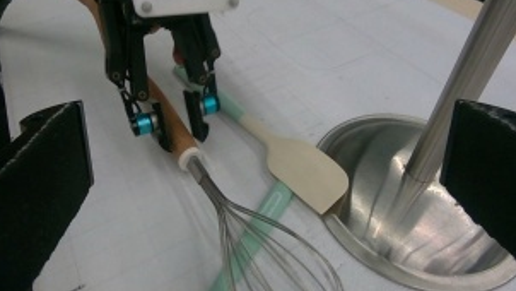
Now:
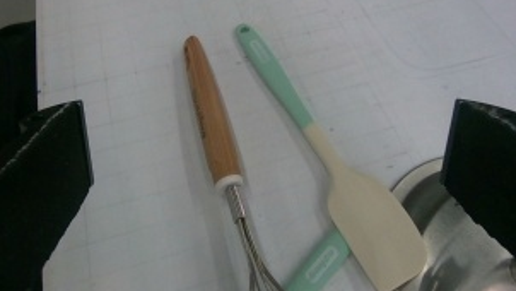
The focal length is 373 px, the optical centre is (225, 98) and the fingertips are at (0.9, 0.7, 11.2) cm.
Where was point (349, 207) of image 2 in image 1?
[284, 162]
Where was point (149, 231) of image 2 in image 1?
[127, 216]
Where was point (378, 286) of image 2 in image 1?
[317, 209]
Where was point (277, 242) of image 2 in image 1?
[235, 200]
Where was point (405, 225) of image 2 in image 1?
[330, 164]
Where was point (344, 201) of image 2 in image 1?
[279, 159]
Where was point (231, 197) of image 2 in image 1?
[193, 167]
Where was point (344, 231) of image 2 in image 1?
[284, 180]
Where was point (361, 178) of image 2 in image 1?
[290, 143]
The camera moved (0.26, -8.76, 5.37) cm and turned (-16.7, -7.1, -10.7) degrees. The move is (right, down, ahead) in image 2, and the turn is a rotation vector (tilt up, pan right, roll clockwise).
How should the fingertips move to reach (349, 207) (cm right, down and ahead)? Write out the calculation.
Same point in image 1: (284, 162)
Lens distortion: small
Corrected for the turn = (284, 162) rotated by (16.7, 7.1, 10.7) degrees = (329, 68)
Disparity in y = 68 - 207 = -139 px
Pixels from centre = 68 - 98 = -30 px
Depth = (focal length · move down - pixels from centre · move ahead) / disparity = (373 · (-8.76) - (-30) · 5.37) / (-139) = (-3267.48 - (-161.1)) / (-139) = -3106.38 / (-139) = 22.3 cm
Right of the camera = (x - centre x) · depth / focal length = (349 - 225) · 22.3 / 373 = 7.4 cm
Down from the camera = (y - centre y) · depth / focal length = (207 - 98) · 22.3 / 373 = 6.5 cm
Offset = (right, down, depth) - fingertips = (7.4, 6.5, 22.3) - (0.9, 0.7, 11.2) = (6.5, 5.8, 11.1) cm
Is that point where the fingertips would close? no
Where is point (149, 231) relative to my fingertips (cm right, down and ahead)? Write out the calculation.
Same point in image 1: (127, 216)
Lens distortion: small
Corrected for the turn = (127, 216) rotated by (16.7, 7.1, 10.7) degrees = (169, 88)
Disparity in y = 88 - 231 = -143 px
Pixels from centre = 88 - 98 = -10 px
Depth = (focal length · move down - pixels from centre · move ahead) / disparity = (373 · (-8.76) - (-10) · 5.37) / (-143) = (-3267.48 - (-53.7)) / (-143) = -3213.78 / (-143) = 22.5 cm
Right of the camera = (x - centre x) · depth / focal length = (149 - 225) · 22.5 / 373 = -4.6 cm
Down from the camera = (y - centre y) · depth / focal length = (231 - 98) · 22.5 / 373 = 8.0 cm
Offset = (right, down, depth) - fingertips = (-4.6, 8.0, 22.5) - (0.9, 0.7, 11.2) = (-5.5, 7.3, 11.3) cm
Is that point where the fingertips would close? no
